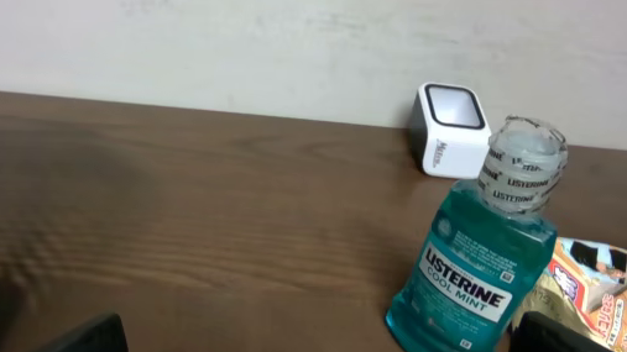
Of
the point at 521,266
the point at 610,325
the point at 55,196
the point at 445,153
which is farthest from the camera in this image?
the point at 445,153

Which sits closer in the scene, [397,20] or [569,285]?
[569,285]

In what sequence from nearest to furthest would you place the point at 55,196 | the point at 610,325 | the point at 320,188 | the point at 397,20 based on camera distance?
1. the point at 610,325
2. the point at 55,196
3. the point at 320,188
4. the point at 397,20

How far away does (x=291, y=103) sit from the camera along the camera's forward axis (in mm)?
605

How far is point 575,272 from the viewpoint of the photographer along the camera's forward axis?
30.3 centimetres

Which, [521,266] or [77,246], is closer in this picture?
[521,266]

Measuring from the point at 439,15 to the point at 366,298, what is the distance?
41.6cm

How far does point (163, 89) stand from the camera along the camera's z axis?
1.910 ft

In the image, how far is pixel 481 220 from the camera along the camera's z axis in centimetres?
21.8

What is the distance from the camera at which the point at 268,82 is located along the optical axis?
1.929 feet

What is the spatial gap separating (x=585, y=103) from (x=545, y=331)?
2.285ft

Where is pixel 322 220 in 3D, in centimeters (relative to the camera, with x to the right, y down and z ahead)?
(0.9, 4.6, 41.0)

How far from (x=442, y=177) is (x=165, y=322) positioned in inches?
14.79

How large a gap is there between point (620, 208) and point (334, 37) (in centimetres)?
44.2

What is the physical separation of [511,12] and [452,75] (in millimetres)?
111

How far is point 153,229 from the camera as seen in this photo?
366 mm

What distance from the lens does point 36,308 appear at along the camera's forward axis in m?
0.28

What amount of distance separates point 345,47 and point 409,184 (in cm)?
21.8

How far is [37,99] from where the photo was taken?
560 mm

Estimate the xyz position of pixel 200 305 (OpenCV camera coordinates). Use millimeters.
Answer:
(-85, 98, 300)

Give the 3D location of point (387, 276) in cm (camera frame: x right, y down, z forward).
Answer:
(6.6, 8.9, 35.3)

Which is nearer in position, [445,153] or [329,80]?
[445,153]

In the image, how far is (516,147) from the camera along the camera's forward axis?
0.639ft
